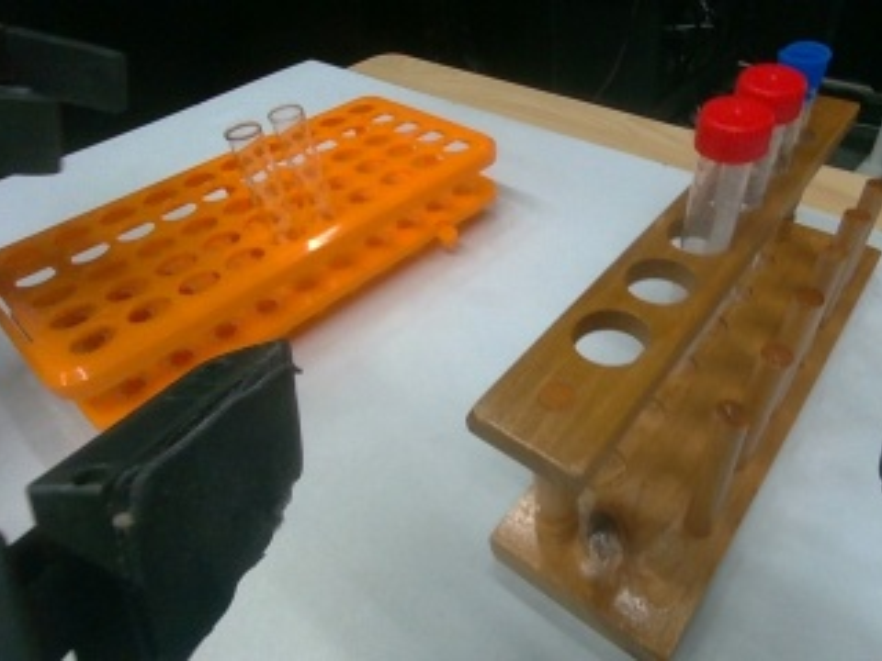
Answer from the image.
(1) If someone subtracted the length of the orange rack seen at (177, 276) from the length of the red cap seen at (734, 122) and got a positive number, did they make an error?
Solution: yes
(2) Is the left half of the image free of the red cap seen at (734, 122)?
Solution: yes
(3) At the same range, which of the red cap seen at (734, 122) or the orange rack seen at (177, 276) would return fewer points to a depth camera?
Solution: the red cap
